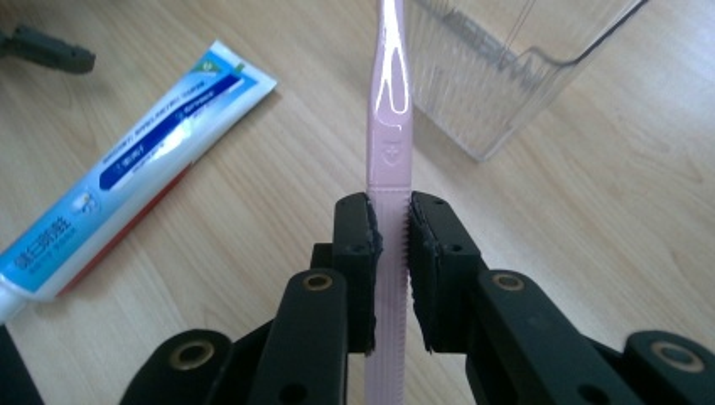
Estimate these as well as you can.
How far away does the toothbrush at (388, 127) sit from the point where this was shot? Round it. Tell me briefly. 9 cm from the camera.
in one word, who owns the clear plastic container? unknown
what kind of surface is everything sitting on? a light wood-grain surface
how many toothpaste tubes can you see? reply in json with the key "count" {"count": 1}
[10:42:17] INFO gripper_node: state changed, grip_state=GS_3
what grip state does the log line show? the log line shows the grip state as GS_3.
